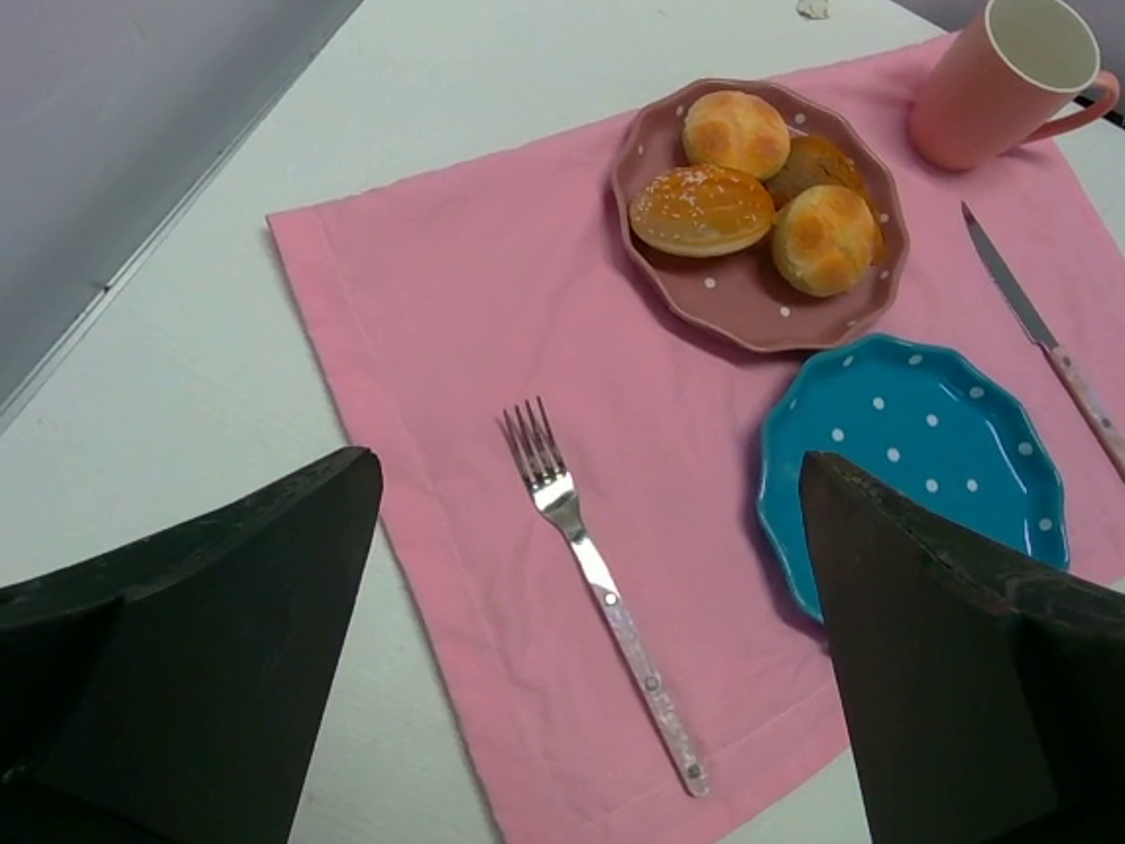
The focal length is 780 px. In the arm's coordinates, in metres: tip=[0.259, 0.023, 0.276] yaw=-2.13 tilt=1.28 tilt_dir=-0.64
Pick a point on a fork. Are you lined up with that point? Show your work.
Fork: pixel (557, 502)
Going straight down, the gripper lands at: (471, 603)
Gap right in the image ≈ 0.041 m
Gap up in the image ≈ 0.053 m
Image right, in the arm's axes = (cos(yaw), sin(yaw)) = (cos(-2.13), sin(-2.13)) = (-0.531, -0.848)
Image up, in the arm's axes = (-sin(yaw), cos(yaw)) = (0.848, -0.531)
Move = gap right × image right + gap up × image up = 0.041 × (-0.531, -0.848) + 0.053 × (0.848, -0.531) = (0.023, -0.063) m
Goal = tip + move = (0.259, 0.023) + (0.023, -0.063) = (0.282, -0.040) m
Distance to move = √(0.023² + (-0.063)²) = 0.067 m
Lined up (within 0.02 m)? 0.067 ≥ 0.02, so no
